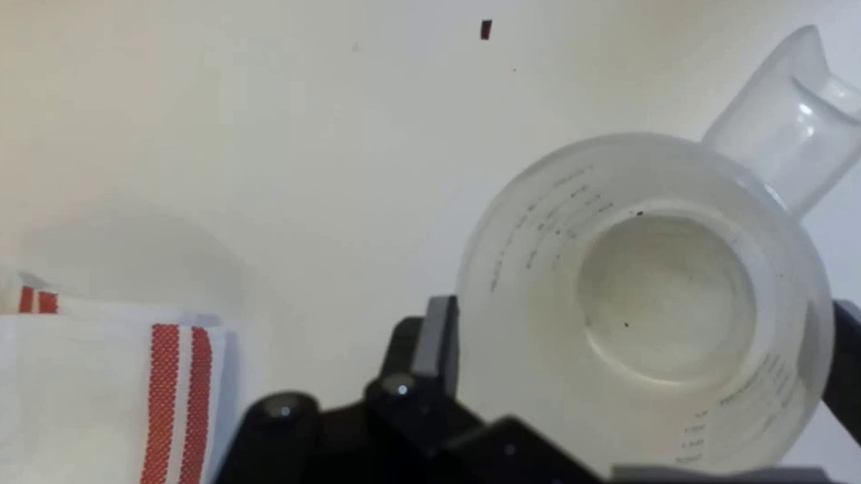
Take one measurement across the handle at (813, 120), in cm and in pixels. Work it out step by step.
Actual size ≈ 4.2 cm
Endpoints: (755, 73), (859, 157)
Size in the image = √((859 − 755)² + (157 − 73)²) = 134 px
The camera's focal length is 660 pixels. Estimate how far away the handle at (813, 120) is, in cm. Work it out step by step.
Depth = focal length × actual size ÷ size in the image = 660 × 4.2 ÷ 134 = 20.7 cm
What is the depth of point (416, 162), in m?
0.262
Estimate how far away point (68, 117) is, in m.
0.329
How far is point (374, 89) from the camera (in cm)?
26.9
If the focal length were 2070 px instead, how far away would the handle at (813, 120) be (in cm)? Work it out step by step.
Depth = focal length × actual size ÷ size in the image = 2070 × 4.2 ÷ 134 = 64.9 cm
